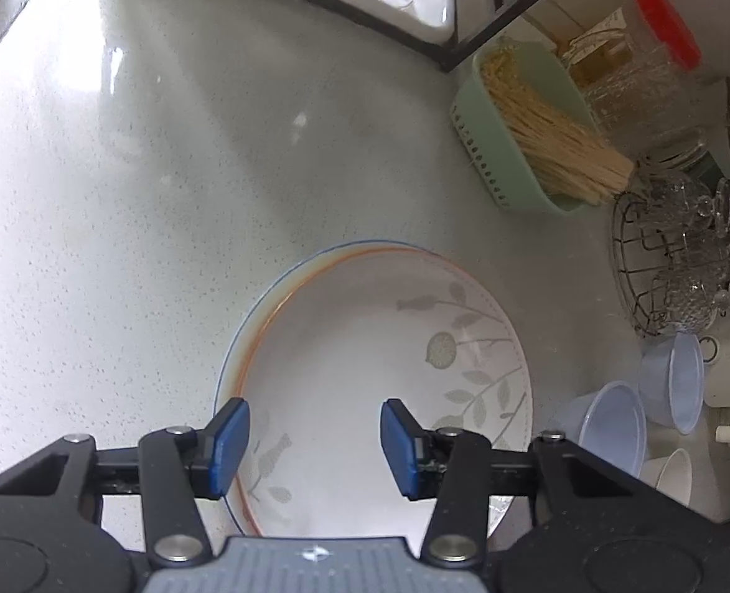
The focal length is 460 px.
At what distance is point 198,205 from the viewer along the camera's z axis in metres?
0.25

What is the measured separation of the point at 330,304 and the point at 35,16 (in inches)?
11.07

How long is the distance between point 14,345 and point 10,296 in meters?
0.03

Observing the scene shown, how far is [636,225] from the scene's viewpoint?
19.36 inches

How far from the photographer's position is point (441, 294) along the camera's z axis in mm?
276

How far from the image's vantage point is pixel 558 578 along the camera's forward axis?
0.169 ft

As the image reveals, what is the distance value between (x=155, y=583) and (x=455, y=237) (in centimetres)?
31.9

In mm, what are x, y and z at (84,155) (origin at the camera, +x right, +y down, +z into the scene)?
(-158, -82, 223)

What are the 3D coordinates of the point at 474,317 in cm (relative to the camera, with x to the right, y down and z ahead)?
(6.8, 1.2, 28.4)

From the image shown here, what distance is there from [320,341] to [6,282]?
0.18m

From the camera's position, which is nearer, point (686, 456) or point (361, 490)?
point (361, 490)

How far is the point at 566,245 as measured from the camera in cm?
41.1

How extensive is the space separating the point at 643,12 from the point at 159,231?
485 millimetres

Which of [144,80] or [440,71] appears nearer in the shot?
[144,80]

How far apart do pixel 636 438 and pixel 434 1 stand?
0.44m

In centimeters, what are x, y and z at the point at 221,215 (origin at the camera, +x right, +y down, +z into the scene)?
(-8.2, -4.7, 25.9)

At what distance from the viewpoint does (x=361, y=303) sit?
26.7 cm

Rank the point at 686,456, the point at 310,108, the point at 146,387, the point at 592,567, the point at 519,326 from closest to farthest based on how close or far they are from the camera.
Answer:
the point at 592,567 → the point at 146,387 → the point at 310,108 → the point at 519,326 → the point at 686,456

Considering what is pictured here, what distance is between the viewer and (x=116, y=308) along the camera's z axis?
22.3 centimetres

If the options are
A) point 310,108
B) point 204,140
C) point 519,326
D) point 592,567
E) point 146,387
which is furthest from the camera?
point 519,326

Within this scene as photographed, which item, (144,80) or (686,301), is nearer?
(144,80)

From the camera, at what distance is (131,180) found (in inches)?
9.26

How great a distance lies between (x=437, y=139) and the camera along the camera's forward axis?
350 mm
